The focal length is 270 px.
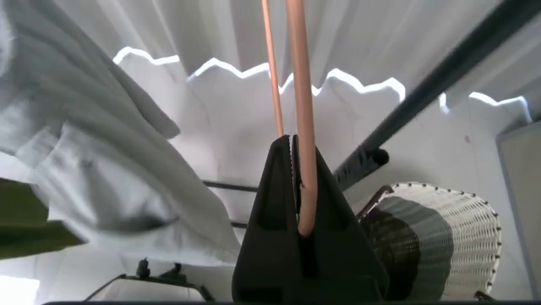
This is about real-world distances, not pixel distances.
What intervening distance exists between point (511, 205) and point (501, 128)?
1.192 ft

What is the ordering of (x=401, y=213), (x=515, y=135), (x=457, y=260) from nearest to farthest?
(x=457, y=260) < (x=401, y=213) < (x=515, y=135)

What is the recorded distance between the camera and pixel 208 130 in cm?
117.7

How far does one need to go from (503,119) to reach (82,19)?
73.44 inches

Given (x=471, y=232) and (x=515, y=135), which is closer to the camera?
(x=471, y=232)

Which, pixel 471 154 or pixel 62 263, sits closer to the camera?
pixel 62 263

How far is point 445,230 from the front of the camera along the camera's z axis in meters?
0.829

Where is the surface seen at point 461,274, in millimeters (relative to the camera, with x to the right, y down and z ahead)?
(491, 319, 691)

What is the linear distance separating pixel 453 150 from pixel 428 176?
0.186m

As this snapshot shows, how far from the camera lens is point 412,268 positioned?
909mm

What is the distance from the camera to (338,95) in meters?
1.263

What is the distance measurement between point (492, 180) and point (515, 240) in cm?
24.5

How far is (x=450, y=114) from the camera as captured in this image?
4.195 ft

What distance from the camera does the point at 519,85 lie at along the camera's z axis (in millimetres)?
1135

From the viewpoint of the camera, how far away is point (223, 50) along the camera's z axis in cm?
113.9

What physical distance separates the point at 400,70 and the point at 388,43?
190 mm

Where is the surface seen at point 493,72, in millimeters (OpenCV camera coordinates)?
(888, -304, 1077)

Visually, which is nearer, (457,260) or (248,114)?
(457,260)

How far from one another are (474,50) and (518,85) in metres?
1.312

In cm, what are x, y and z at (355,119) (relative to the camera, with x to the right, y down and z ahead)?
(38.4, -13.7, 122.3)

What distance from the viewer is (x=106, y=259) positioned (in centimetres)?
100.9

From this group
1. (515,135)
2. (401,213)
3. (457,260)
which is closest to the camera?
(457,260)

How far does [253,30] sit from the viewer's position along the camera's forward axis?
1018mm
